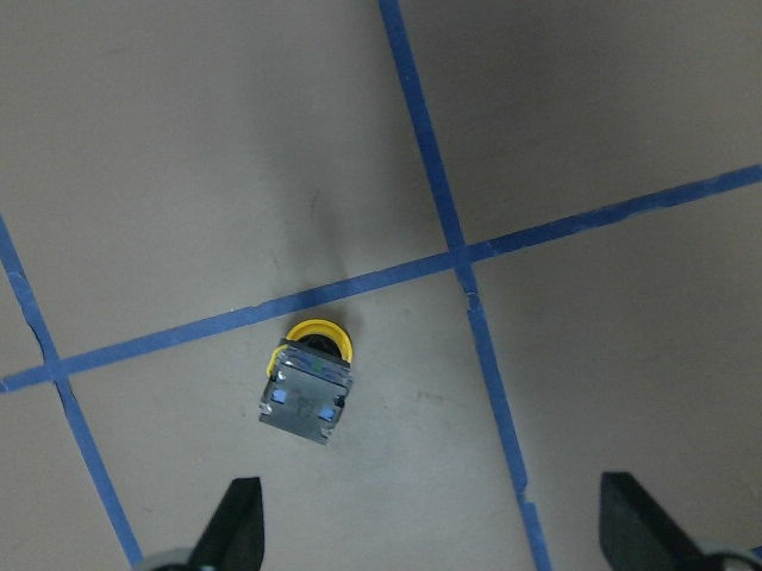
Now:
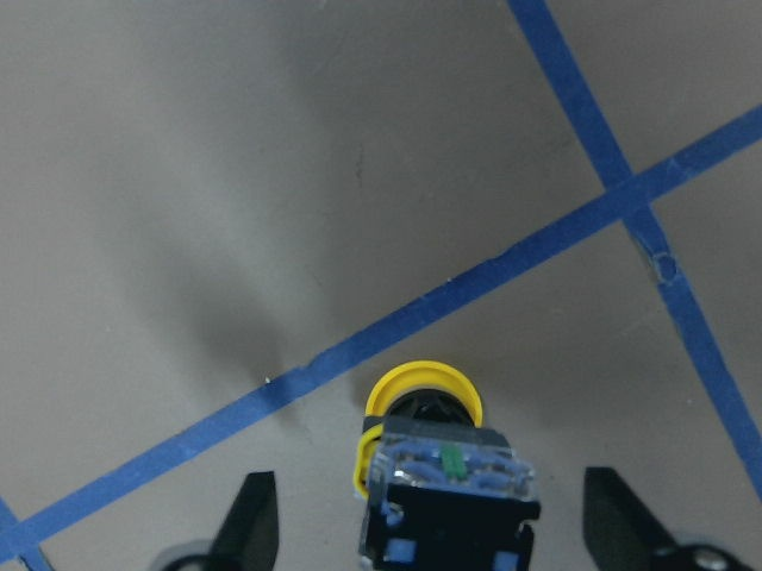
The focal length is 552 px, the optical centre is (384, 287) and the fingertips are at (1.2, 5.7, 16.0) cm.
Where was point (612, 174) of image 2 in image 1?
[453, 242]
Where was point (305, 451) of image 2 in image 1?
[244, 356]
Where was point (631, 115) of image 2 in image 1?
[470, 213]
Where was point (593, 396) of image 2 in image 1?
[418, 363]
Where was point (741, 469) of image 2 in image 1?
[495, 428]
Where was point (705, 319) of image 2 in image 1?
[490, 336]
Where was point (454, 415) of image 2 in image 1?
[329, 350]
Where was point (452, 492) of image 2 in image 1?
[307, 374]
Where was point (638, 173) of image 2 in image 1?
[468, 245]
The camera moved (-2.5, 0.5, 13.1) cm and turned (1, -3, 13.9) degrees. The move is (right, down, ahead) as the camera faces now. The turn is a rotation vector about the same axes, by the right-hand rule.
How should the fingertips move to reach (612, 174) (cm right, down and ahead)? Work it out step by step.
In image 1: (453, 242)
Lens distortion: small
Without the rotation = (453, 242) rotated by (-1, 3, -13.9) degrees = (470, 232)
Disparity in x = 470 - 612 = -142 px
Pixels from centre = 470 - 384 = 86 px
Depth = (focal length × move right - pixels from centre × move ahead) / disparity = (552 × (-2.5) - 86 × 13.1) / (-142) = (-1380 - 1126.6) / (-142) = -2506.6 / (-142) = 17.7 cm
Right of the camera = (x - centre x) × depth / focal length = (612 - 384) × 17.7 / 552 = 7.3 cm
Down from the camera = (y - centre y) × depth / focal length = (174 - 287) × 17.7 / 552 = -3.6 cm
Offset = (right, down, depth) - fingertips = (7.3, -3.6, 17.7) - (1.2, 5.7, 16.0) = (6.1, -9.3, 1.7) cm
Between the fingers? no
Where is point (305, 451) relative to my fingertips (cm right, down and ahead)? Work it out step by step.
In image 1: (244, 356)
Lens distortion: small
Without the rotation = (244, 356) rotated by (-1, 3, -13.9) degrees = (295, 393)
Disparity in y = 393 - 451 = -58 px
Pixels from centre = 393 - 287 = 106 px
Depth = (focal length × move down - pixels from centre × move ahead) / disparity = (552 × 0.5 - 106 × 13.1) / (-58) = (276 - 1388.6) / (-58) = -1112.6 / (-58) = 19.2 cm
Right of the camera = (x - centre x) × depth / focal length = (305 - 384) × 19.2 / 552 = -2.7 cm
Down from the camera = (y - centre y) × depth / focal length = (451 - 287) × 19.2 / 552 = 5.7 cm
Offset = (right, down, depth) - fingertips = (-2.7, 5.7, 19.2) - (1.2, 5.7, 16.0) = (-3.9, 0.0, 3.2) cm
Between the fingers? no
